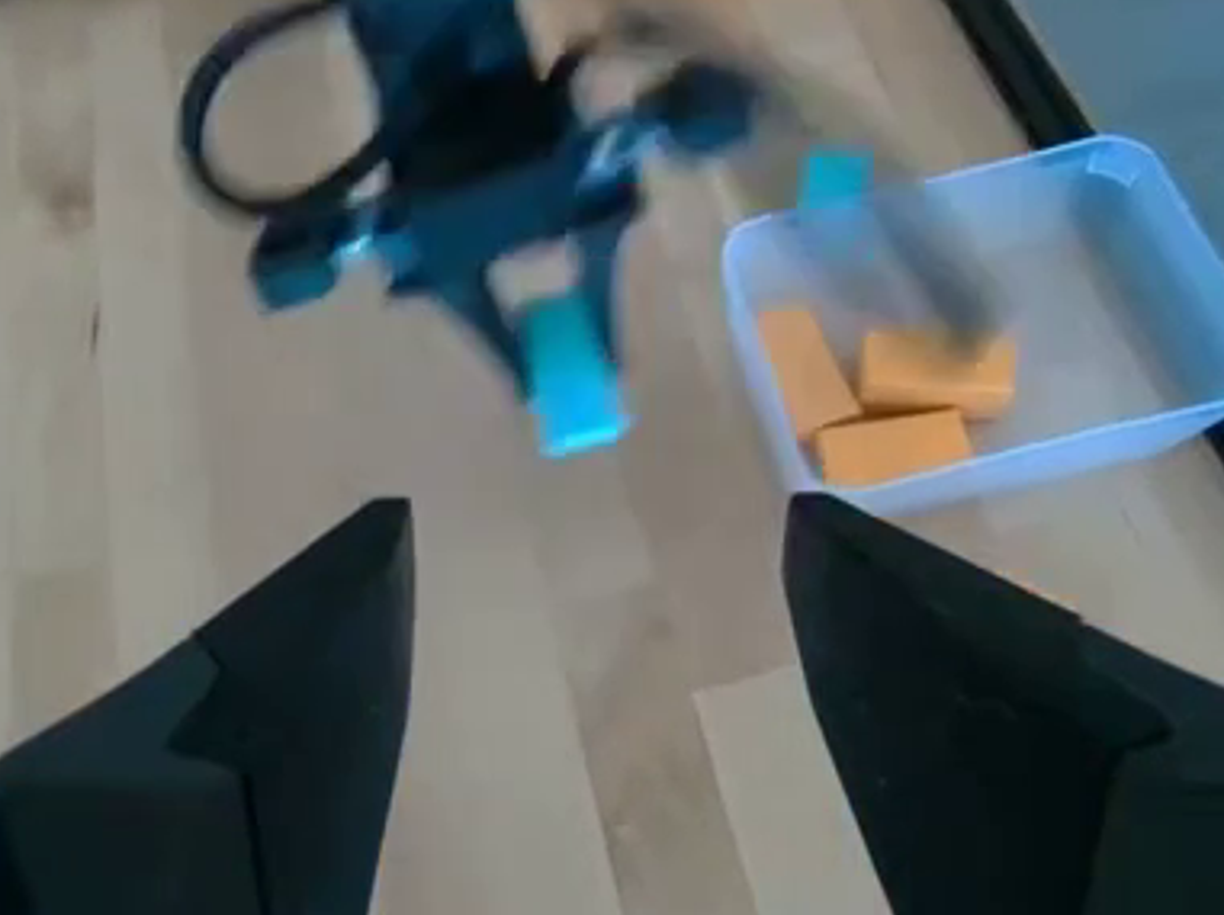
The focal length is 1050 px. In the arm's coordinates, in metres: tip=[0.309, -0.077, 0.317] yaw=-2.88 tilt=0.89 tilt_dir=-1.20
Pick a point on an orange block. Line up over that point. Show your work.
Orange block: pixel (817, 393)
Going straight down, the gripper lands at: (657, 861)
Gap right in the image ≈ 0.083 m
Gap up in the image ≈ 0.186 m
Image right, in the arm's axes = (cos(yaw), sin(yaw)) = (cos(-2.88), sin(-2.88)) = (-0.966, -0.259)
Image up, in the arm's axes = (-sin(yaw), cos(yaw)) = (0.259, -0.966)
Move = gap right × image right + gap up × image up = 0.083 × (-0.966, -0.259) + 0.186 × (0.259, -0.966) = (-0.032, -0.201) m
New position = tip + move = (0.309, -0.077) + (-0.032, -0.201) = (0.277, -0.278) m
Distance to move = √((-0.032)² + (-0.201)²) = 0.204 m
Already lined up (within 0.02 m)? 0.204 ≥ 0.02, so no
